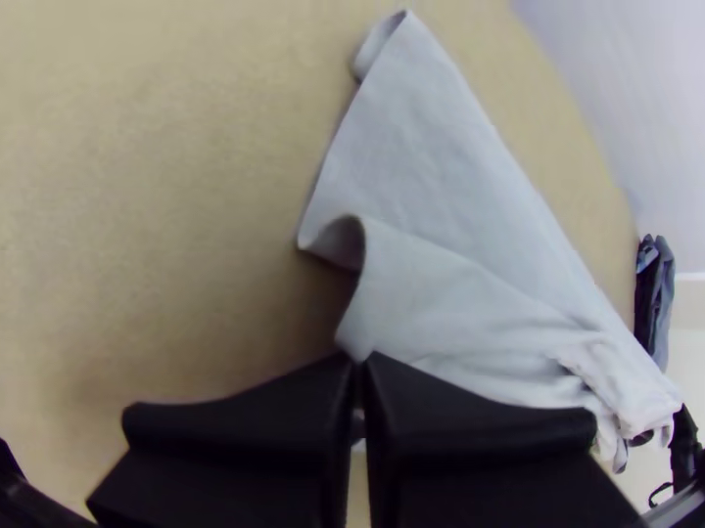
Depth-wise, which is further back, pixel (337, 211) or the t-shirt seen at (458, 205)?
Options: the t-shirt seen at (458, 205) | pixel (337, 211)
the t-shirt seen at (458, 205)
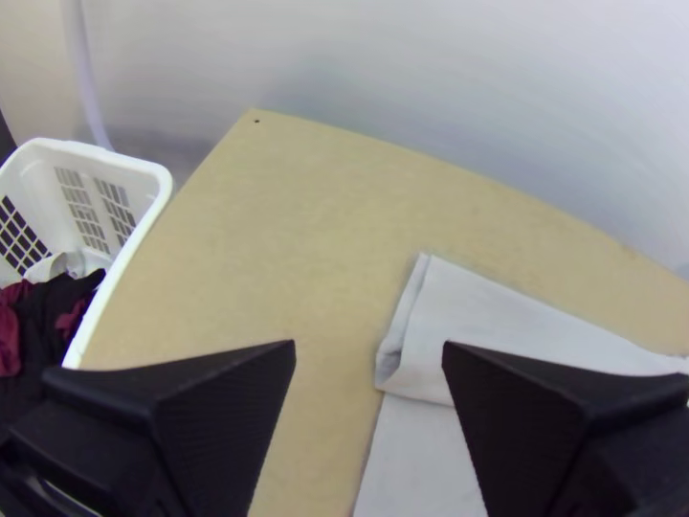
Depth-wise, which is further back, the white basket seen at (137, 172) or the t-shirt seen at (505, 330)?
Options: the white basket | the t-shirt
the white basket
